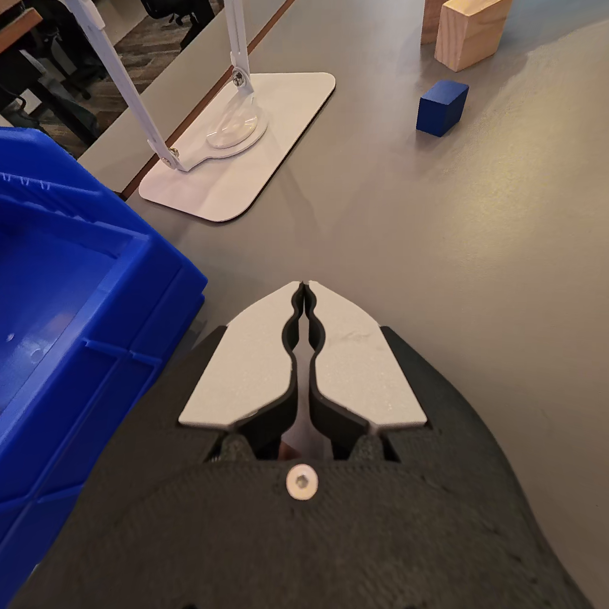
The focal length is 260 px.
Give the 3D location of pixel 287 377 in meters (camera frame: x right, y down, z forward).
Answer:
(-0.005, 0.021, 0.075)

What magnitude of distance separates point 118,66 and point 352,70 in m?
0.24

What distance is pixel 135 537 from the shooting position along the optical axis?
0.138 feet

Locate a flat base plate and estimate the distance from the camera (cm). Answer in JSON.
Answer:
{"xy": [237, 148], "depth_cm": 27.3}

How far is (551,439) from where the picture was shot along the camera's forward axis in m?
0.12

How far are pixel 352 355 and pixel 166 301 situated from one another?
126 mm

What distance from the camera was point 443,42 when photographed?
0.798 ft

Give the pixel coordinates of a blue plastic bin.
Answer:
[82, 296]

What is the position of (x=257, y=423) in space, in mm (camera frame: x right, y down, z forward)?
(-12, 31, 66)

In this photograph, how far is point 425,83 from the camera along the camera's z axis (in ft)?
0.82

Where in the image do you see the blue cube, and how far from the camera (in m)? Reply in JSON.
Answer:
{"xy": [441, 108], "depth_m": 0.197}

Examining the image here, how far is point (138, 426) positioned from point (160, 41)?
15.122ft

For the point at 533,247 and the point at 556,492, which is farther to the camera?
the point at 533,247

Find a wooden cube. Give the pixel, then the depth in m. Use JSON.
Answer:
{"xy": [468, 33], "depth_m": 0.218}

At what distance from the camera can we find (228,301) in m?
0.20

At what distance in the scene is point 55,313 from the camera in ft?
0.70

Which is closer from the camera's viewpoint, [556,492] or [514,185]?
[556,492]

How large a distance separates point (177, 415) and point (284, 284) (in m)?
0.14

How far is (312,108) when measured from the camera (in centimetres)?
27.5

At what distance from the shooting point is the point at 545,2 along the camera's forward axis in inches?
9.89

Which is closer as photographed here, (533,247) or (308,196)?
(533,247)
